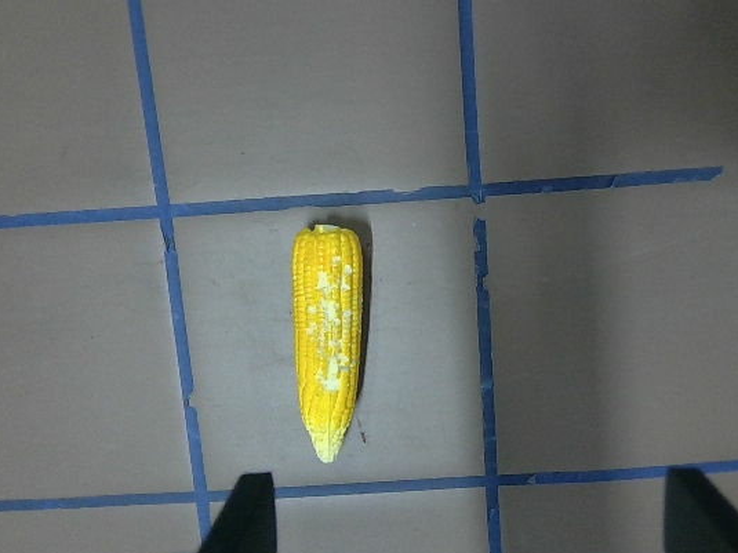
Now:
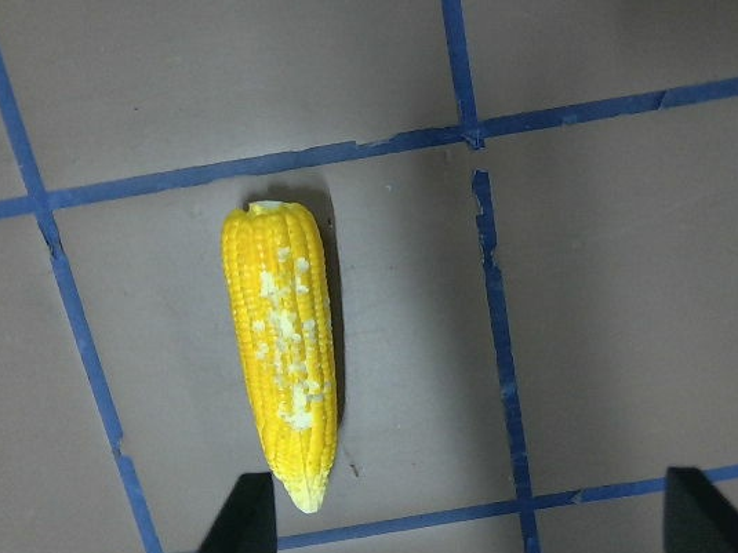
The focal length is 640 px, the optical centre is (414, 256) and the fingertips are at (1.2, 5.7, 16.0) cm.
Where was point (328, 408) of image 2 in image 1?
[352, 379]
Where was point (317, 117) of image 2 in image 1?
[368, 170]
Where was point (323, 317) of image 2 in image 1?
[357, 310]
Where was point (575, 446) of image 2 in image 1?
[534, 437]
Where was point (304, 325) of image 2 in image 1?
[343, 313]
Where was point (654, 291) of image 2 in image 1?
[600, 321]
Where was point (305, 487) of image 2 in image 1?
[327, 438]
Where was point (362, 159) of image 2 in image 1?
[396, 202]
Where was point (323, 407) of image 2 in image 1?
[349, 377]
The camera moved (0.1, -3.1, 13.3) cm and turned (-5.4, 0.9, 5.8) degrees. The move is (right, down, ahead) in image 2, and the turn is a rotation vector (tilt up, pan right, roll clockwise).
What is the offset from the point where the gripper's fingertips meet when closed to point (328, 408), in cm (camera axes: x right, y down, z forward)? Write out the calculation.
In image 1: (352, 379)
Lens distortion: small
Without the rotation = (352, 379) rotated by (5.4, -0.9, -5.8) degrees = (352, 324)
Parallax in y = 324 - 408 = -84 px
Pixels from centre = 324 - 256 = 68 px
Depth = (focal length × move down - pixels from centre × move ahead) / parallax = (640 × (-3.1) - 68 × 13.3) / (-84) = (-1984 - 904.4) / (-84) = -2888.4 / (-84) = 34.4 cm
Right of the camera = (x - centre x) × depth / focal length = (328 - 414) × 34.4 / 640 = -4.6 cm
Down from the camera = (y - centre y) × depth / focal length = (408 - 256) × 34.4 / 640 = 8.2 cm
Offset = (right, down, depth) - fingertips = (-4.6, 8.2, 34.4) - (1.2, 5.7, 16.0) = (-5.8, 2.5, 18.4) cm
Would the fingertips close on that exact spot? no
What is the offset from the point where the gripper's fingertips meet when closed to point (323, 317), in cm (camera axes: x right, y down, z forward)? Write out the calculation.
In image 1: (357, 310)
Lens distortion: small
Without the rotation = (357, 310) rotated by (5.4, -0.9, -5.8) degrees = (350, 256)
Parallax in y = 256 - 317 = -61 px
Pixels from centre = 256 - 256 = 0 px
Depth = (focal length × move down - pixels from centre × move ahead) / parallax = (640 × (-3.1) - 0 × 13.3) / (-61) = (-1984 - 0) / (-61) = -1984 / (-61) = 32.5 cm
Right of the camera = (x - centre x) × depth / focal length = (323 - 414) × 32.5 / 640 = -4.6 cm
Down from the camera = (y - centre y) × depth / focal length = (317 - 256) × 32.5 / 640 = 3.1 cm
Offset = (right, down, depth) - fingertips = (-4.6, 3.1, 32.5) - (1.2, 5.7, 16.0) = (-5.8, -2.6, 16.5) cm
Would the fingertips close on that exact spot? no
